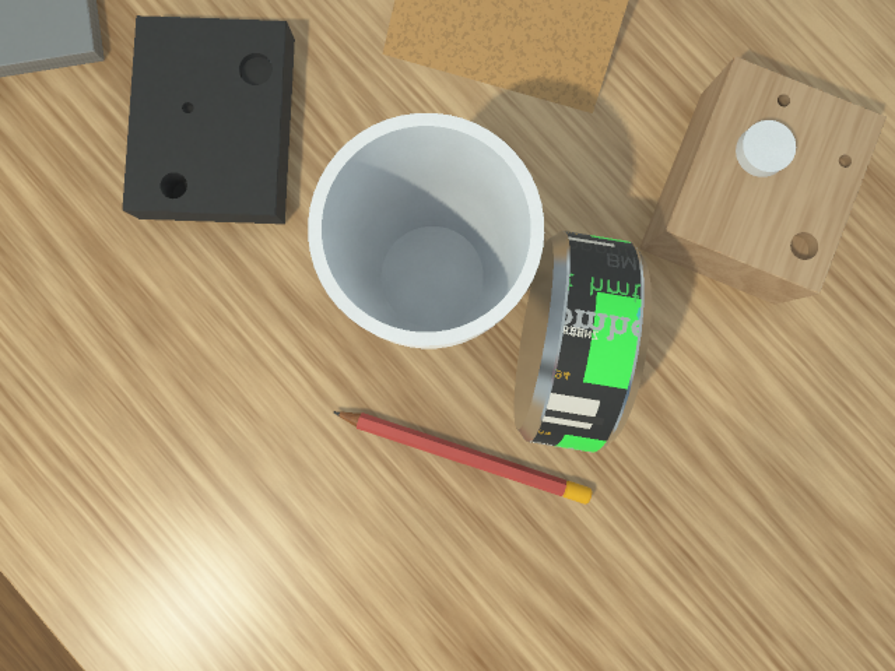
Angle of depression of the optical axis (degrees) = 86
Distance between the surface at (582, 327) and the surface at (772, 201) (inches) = 4.6
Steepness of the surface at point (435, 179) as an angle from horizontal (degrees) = 85
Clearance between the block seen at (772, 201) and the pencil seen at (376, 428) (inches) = 4.4
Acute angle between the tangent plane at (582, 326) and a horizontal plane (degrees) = 1
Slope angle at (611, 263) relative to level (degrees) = 39
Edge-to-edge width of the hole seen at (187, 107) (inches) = 0.2
